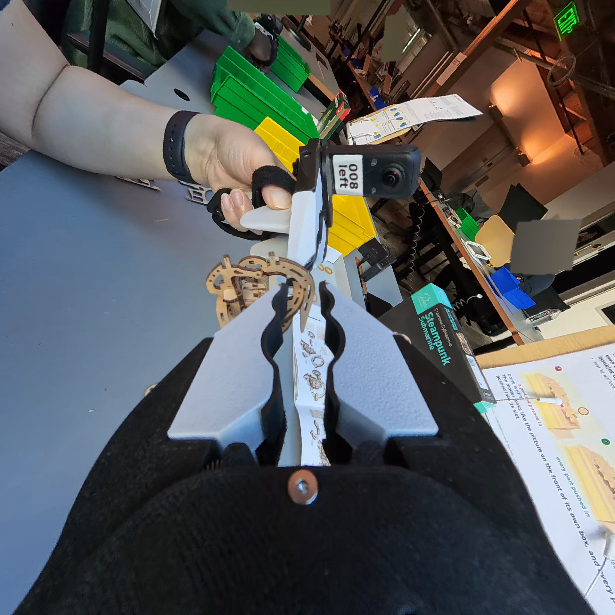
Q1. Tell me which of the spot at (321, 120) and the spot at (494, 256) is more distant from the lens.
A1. The spot at (494, 256)

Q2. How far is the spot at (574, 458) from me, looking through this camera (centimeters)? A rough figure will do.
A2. 29 cm

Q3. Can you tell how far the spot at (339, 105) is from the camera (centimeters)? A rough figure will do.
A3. 98 cm

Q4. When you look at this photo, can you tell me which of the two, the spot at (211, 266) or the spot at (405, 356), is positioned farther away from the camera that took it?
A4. The spot at (211, 266)

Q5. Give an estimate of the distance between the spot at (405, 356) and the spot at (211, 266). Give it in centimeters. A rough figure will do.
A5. 36 cm

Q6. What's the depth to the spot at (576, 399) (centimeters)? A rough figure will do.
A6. 32 cm

